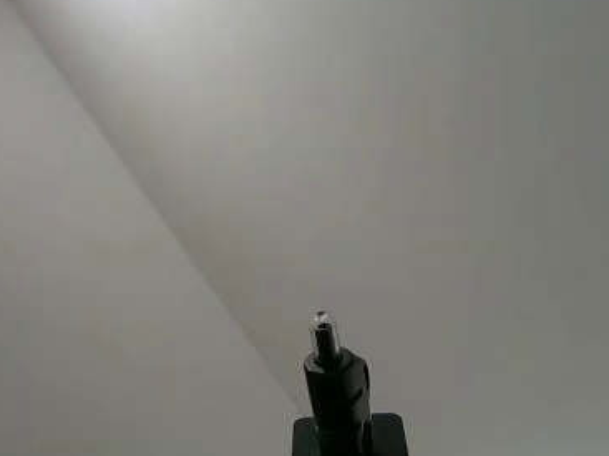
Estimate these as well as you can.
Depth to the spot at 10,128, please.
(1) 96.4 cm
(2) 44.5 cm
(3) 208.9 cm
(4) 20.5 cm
(1)
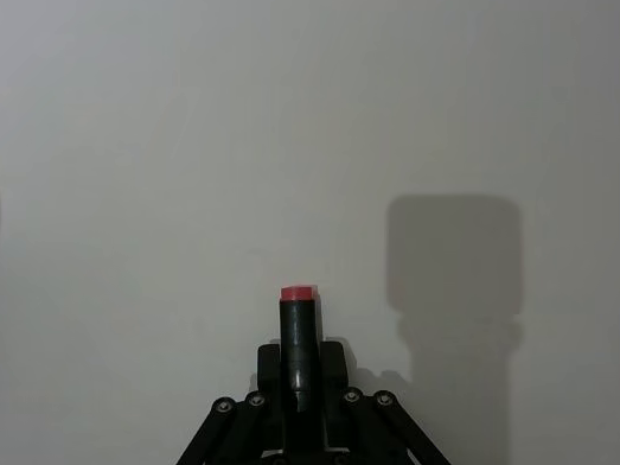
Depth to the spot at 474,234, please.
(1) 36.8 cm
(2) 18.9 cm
(2)
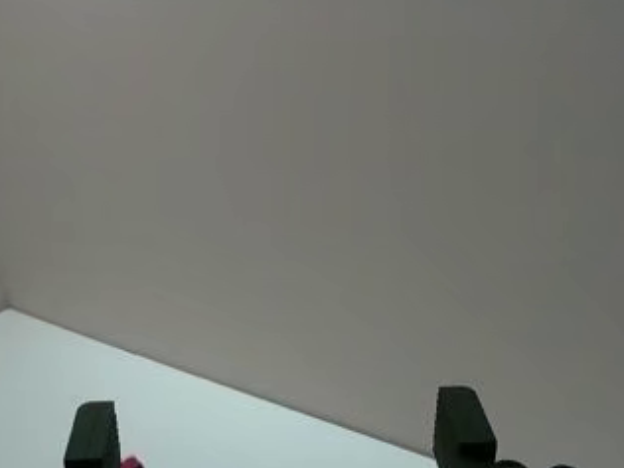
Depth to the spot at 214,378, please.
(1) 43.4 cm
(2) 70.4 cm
(2)
